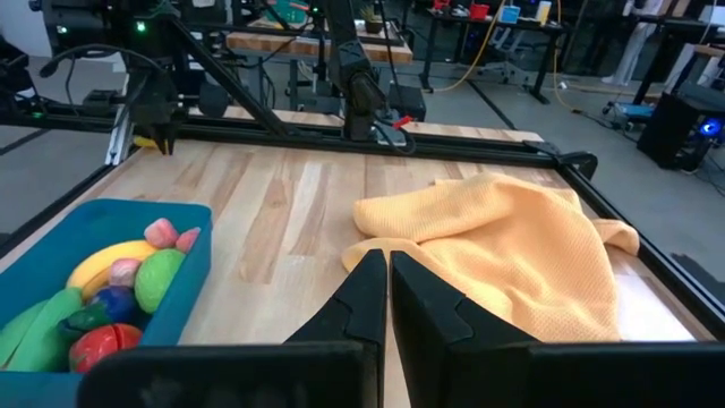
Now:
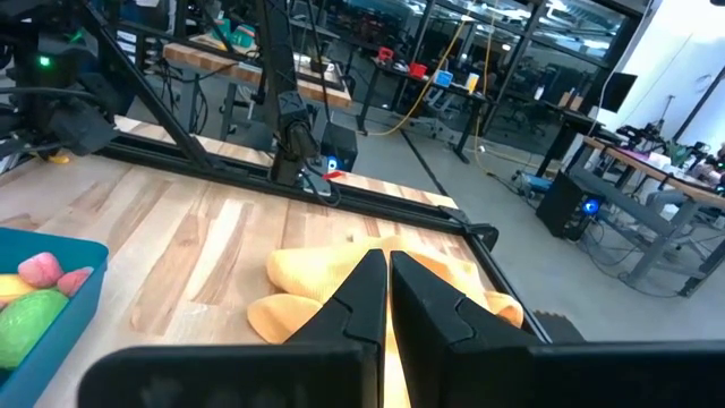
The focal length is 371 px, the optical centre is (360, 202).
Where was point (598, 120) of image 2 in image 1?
[713, 22]
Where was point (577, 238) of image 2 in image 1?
[694, 167]
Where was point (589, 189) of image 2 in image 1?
[707, 107]
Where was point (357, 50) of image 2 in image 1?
[410, 7]
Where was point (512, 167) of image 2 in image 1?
[602, 99]
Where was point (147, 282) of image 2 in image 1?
[248, 240]
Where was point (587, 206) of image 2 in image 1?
[705, 128]
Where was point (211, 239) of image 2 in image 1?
[298, 198]
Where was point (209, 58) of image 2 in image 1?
[268, 39]
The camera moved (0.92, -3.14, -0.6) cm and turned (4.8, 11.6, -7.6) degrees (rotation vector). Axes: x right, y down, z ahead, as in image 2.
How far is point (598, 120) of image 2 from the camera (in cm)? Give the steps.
Match in image 1: (713, 22)
Lens distortion: small
With the camera's turn undone = (713, 22) rotated by (-4.8, -11.6, 7.6) degrees = (599, 117)
Shift in y = 117 - 120 = -3 px, too small to triangulate
Depth ≈ 376.6 cm
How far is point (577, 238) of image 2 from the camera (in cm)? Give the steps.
Match in image 1: (694, 167)
Lens distortion: small
With the camera's turn undone = (694, 167) rotated by (-4.8, -11.6, 7.6) degrees = (577, 235)
Shift in y = 235 - 238 = -3 px, too small to triangulate
Depth ≈ 326.9 cm
